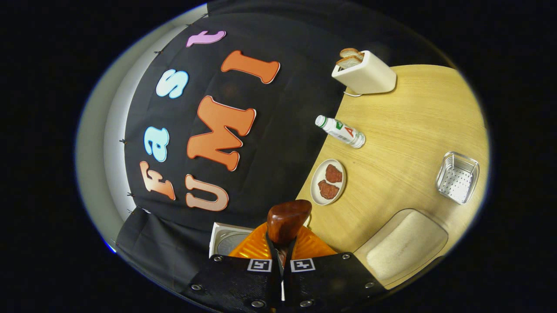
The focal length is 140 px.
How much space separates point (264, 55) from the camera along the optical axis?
0.498 meters

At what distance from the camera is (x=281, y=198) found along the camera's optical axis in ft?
2.686

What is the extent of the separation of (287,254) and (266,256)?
0.015 meters

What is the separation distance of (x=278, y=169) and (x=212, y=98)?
0.527 m

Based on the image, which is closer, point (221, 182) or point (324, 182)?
point (324, 182)

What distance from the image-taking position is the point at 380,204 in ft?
0.964

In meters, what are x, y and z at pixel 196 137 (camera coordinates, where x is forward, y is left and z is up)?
(0.588, 0.405, 0.123)

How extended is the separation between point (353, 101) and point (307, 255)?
2.181 feet

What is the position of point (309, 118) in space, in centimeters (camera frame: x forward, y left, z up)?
(66.4, -14.8, 23.3)

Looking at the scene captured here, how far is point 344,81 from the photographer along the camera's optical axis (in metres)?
0.411

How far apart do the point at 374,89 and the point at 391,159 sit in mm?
282

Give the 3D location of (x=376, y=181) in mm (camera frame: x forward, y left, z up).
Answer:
(339, -285, -74)

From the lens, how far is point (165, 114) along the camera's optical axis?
504mm

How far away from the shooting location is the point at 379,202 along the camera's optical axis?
0.989ft

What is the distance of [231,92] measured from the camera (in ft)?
1.796

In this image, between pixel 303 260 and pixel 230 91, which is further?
pixel 230 91

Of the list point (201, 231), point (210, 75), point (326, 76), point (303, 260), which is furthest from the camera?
point (201, 231)

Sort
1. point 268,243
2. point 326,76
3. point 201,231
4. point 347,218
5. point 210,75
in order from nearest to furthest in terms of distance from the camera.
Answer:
1. point 268,243
2. point 347,218
3. point 210,75
4. point 326,76
5. point 201,231

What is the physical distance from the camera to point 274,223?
0.087 m

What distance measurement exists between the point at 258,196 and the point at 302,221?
72.9 cm

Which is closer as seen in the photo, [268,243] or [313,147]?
[268,243]

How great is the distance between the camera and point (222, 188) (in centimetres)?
71.4

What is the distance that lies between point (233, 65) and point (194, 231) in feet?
3.980
